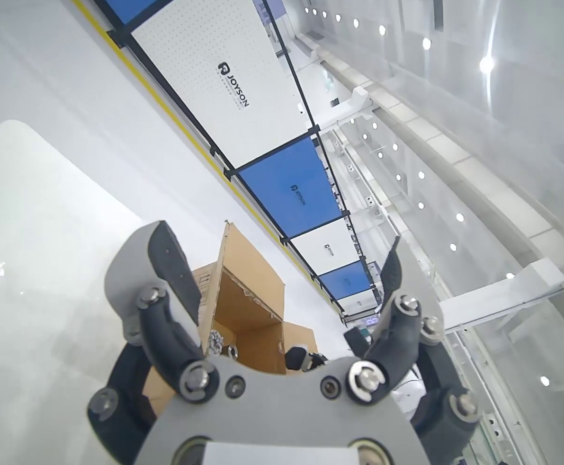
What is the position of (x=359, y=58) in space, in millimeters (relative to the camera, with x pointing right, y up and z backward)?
(2453, 5512, -6841)

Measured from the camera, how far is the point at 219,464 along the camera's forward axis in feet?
0.155

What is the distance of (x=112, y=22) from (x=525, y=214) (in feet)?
21.861

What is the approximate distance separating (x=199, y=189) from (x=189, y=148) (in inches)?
16.99

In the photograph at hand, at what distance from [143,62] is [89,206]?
81.65 inches

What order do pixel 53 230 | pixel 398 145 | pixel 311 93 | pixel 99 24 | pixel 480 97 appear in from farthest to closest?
pixel 311 93 > pixel 398 145 > pixel 480 97 > pixel 99 24 > pixel 53 230

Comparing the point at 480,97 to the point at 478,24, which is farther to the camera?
the point at 480,97

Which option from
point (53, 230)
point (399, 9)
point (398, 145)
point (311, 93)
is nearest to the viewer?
point (53, 230)

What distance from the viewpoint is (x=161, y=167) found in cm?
161.8

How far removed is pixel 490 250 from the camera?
16.142 feet

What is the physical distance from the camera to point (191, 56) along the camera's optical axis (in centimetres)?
179.2

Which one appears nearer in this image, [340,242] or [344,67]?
[340,242]

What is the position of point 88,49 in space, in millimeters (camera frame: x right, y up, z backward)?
(-1256, 1177, -1320)

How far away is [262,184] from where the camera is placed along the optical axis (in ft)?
9.361

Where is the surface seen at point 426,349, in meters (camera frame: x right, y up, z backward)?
(0.050, -0.041, -0.076)

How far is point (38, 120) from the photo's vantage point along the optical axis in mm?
916

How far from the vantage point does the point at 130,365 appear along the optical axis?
0.074 metres

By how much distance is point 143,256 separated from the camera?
0.083 m

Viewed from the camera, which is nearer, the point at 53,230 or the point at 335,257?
the point at 53,230

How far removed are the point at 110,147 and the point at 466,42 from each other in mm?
5906

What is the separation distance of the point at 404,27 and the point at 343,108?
90.61 inches

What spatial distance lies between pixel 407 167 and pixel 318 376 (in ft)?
25.243

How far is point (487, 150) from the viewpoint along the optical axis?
14.640 ft
